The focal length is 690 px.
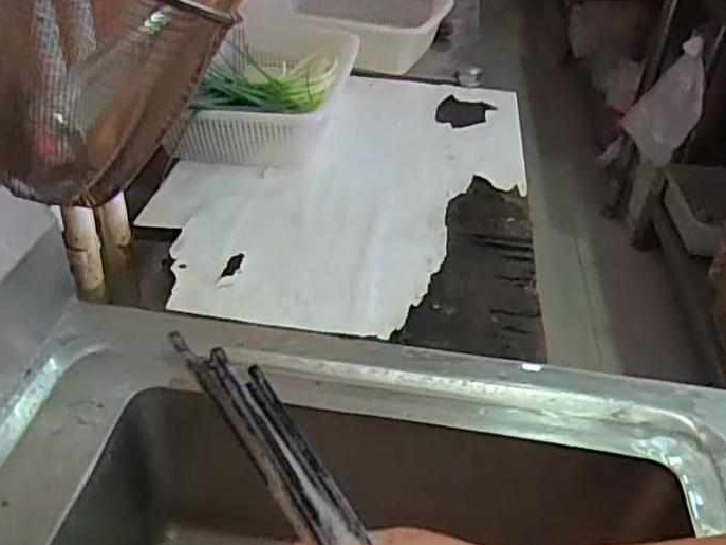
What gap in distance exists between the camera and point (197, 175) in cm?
75.3

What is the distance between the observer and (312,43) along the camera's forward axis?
0.963m

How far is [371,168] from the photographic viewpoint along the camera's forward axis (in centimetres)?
77.5

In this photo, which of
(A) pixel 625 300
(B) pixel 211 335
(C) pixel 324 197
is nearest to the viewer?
(B) pixel 211 335

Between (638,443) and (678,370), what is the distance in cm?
148.2

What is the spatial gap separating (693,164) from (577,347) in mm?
562

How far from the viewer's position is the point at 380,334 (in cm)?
57.0

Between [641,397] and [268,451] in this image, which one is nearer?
[268,451]

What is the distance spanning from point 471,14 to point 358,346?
1.005 m

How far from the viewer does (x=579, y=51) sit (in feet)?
8.410

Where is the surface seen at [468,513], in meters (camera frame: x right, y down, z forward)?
(0.085, 0.194, 0.556)

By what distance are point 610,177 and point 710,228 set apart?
1.192 feet

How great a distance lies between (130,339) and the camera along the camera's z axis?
1.859 ft

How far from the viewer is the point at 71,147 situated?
385 mm

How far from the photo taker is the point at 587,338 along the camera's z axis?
73.94 inches

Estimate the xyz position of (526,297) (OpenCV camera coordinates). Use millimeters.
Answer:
(148, 23, 628)

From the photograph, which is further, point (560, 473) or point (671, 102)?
point (671, 102)

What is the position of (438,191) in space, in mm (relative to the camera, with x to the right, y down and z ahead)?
(83, -90, 762)

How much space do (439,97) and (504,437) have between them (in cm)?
57.1

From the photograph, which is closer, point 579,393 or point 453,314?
point 579,393

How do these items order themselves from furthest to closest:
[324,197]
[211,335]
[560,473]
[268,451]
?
[324,197]
[211,335]
[560,473]
[268,451]

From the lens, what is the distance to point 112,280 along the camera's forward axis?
0.658 m

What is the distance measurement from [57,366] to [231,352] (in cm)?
13.3
